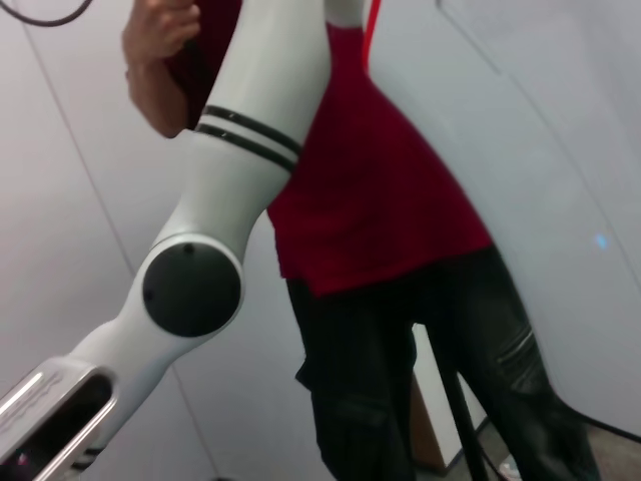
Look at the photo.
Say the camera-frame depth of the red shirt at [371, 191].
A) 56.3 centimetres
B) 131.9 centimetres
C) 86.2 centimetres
C) 86.2 centimetres
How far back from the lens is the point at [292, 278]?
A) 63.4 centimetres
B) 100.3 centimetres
B) 100.3 centimetres
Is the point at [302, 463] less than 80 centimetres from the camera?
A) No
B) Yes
A) No
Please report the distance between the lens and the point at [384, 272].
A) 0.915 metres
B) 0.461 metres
A) 0.915 metres
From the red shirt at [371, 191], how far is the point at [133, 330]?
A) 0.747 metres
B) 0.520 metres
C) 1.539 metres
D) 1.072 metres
B) 0.520 metres
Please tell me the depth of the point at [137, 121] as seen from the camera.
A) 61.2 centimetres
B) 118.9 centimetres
B) 118.9 centimetres
